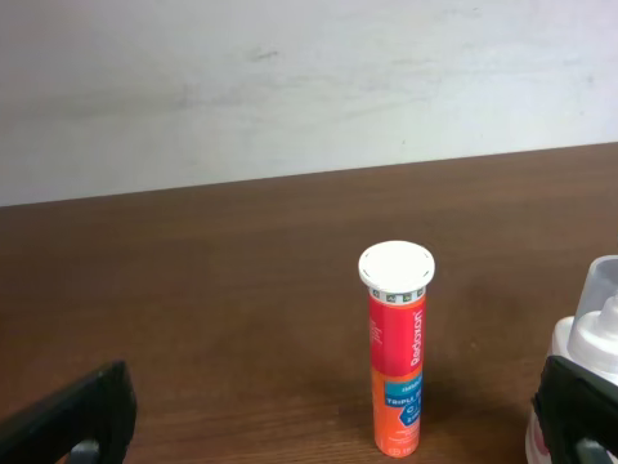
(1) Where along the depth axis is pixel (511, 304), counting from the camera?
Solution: 34 cm
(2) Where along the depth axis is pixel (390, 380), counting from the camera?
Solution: 21 cm
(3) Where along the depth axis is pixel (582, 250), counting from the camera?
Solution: 39 cm
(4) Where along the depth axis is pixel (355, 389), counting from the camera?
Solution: 29 cm
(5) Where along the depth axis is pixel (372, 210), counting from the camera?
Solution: 51 cm
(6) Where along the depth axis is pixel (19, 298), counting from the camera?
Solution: 45 cm
